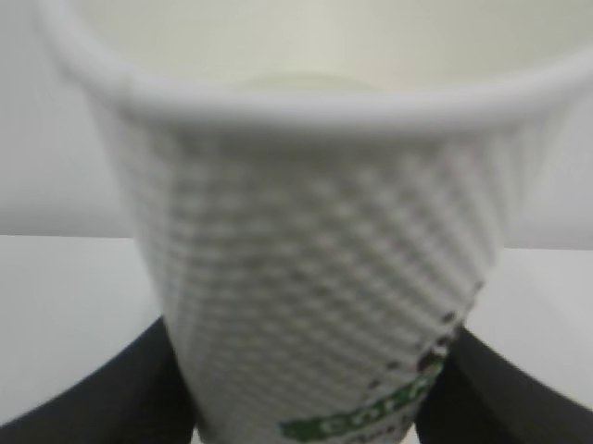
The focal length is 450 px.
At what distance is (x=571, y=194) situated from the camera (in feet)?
0.86

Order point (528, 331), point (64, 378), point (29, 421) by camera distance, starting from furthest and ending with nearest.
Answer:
1. point (528, 331)
2. point (64, 378)
3. point (29, 421)

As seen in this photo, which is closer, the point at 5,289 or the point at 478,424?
the point at 478,424

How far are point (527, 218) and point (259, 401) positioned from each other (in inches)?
9.67

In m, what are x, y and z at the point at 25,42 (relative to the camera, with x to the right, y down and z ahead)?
(-0.122, -0.074, 0.206)

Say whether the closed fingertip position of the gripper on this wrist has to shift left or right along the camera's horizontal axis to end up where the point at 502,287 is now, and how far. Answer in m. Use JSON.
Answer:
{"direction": "right", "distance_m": 0.097}

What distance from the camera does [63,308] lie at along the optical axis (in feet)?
0.63

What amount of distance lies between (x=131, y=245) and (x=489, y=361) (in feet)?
0.62

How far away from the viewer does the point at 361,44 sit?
0.378 feet

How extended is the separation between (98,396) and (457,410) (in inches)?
2.41

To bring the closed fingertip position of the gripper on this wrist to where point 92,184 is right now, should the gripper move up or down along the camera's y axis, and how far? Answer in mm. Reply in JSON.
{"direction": "up", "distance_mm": 44}

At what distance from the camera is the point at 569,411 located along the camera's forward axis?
69 mm

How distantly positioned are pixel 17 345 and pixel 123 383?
0.13 meters

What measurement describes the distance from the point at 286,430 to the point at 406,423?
29 millimetres

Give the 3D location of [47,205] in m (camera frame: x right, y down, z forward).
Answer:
(-0.141, -0.001, 0.261)

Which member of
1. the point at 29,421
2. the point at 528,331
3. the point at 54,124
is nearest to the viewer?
the point at 29,421

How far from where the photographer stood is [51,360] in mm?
170

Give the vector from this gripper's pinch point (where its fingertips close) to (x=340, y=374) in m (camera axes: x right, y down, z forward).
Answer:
(0.004, -0.007, -0.052)

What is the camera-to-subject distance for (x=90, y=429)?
6.3cm

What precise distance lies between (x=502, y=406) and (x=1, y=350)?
17.7 centimetres

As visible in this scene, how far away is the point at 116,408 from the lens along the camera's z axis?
7.0cm

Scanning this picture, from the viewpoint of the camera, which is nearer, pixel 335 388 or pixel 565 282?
pixel 335 388

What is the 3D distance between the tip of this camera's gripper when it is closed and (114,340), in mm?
97

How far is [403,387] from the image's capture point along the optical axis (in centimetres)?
8.0

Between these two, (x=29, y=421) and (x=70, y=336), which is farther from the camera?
(x=70, y=336)

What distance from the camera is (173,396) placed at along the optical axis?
0.293 feet

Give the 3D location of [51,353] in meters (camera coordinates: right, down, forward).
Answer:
(-0.092, 0.055, 0.173)
